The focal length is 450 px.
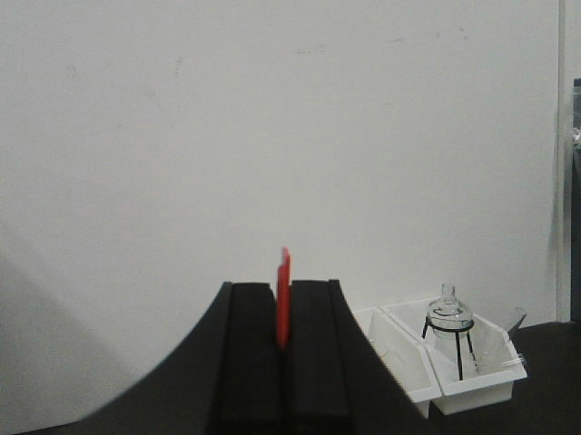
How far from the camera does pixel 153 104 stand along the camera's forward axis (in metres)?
0.769

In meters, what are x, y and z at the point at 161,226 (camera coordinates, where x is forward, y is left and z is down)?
(0.800, 0.211, 0.048)

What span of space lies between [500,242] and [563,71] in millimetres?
384

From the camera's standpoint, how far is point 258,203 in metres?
0.836

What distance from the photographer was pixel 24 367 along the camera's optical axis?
2.546 feet

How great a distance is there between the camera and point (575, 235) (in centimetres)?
99.4

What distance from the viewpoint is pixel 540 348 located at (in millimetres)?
927

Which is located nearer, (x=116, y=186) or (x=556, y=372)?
(x=116, y=186)

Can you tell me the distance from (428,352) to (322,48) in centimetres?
56.0

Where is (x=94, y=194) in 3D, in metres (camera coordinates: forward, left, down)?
(0.767, 0.315, -0.008)

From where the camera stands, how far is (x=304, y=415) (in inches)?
2.80

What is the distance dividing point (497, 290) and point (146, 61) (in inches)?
33.81

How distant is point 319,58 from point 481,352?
0.615 metres

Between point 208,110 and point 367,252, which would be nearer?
point 208,110

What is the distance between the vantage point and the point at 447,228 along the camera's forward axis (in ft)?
3.083

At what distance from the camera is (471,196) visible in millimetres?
942

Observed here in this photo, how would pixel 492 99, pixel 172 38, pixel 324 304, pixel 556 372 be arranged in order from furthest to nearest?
pixel 492 99, pixel 556 372, pixel 172 38, pixel 324 304

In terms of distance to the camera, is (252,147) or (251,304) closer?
(251,304)

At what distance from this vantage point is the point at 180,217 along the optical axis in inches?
31.71

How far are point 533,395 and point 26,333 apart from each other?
34.44 inches

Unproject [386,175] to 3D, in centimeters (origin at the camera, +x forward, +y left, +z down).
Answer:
(88.9, -21.2, -4.7)

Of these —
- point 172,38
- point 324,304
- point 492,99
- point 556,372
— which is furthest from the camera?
point 492,99

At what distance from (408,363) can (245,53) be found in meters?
0.608
